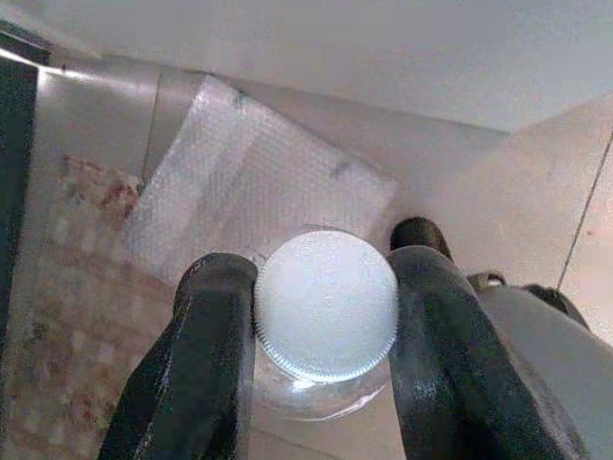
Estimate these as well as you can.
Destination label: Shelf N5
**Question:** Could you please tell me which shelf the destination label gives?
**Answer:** The label gives shelf N5.

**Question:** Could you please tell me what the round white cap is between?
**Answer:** Two dark gripper fingers

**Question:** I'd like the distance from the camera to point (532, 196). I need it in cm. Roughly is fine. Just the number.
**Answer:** 61

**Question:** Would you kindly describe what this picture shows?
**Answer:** A gripper with two dark fingers holds a clear container with a round white lid above a tiled floor, with a sheet of bubble wrap and a patterned mat below.

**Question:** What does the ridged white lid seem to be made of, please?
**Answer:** It seems to be made of plastic.

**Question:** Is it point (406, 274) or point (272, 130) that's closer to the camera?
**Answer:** point (406, 274)

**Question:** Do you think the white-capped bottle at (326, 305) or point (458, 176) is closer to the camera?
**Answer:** white-capped bottle at (326, 305)

